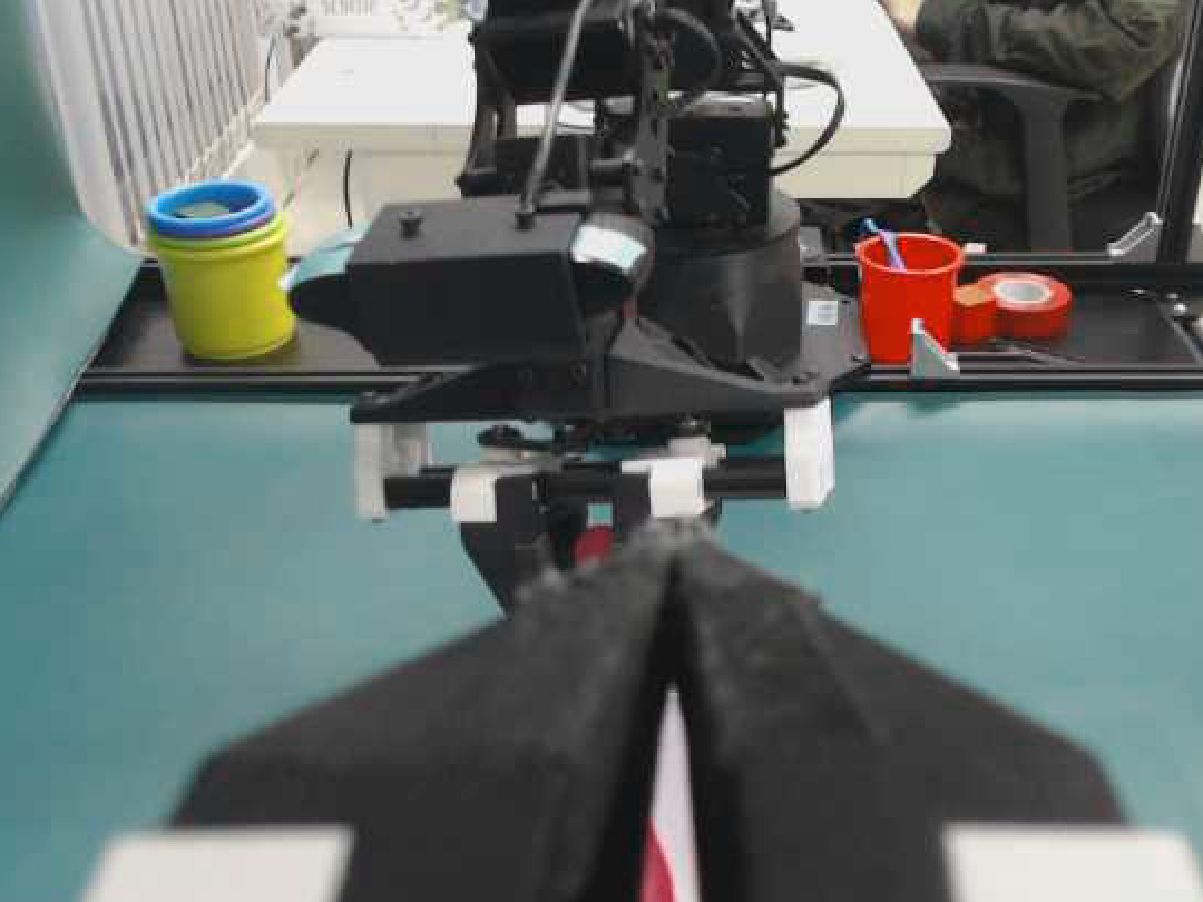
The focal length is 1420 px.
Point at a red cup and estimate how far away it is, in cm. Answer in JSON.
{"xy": [905, 295], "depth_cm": 84.5}
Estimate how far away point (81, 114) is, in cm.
83.2
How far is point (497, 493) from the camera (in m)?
0.441
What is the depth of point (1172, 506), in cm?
71.4
